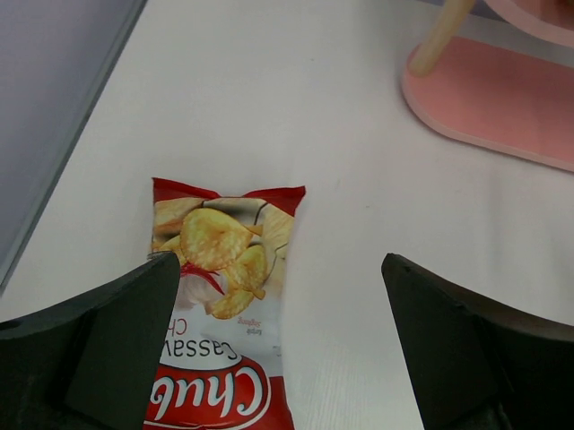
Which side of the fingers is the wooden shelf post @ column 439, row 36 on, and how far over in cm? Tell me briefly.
18.9cm to the right, approximately.
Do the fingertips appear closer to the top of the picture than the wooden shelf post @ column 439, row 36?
No.
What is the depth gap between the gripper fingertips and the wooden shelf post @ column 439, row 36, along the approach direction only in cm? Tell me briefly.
Estimated 37.4cm.
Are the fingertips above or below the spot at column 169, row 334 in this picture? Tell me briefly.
In the picture, the fingertips are above the spot at column 169, row 334.
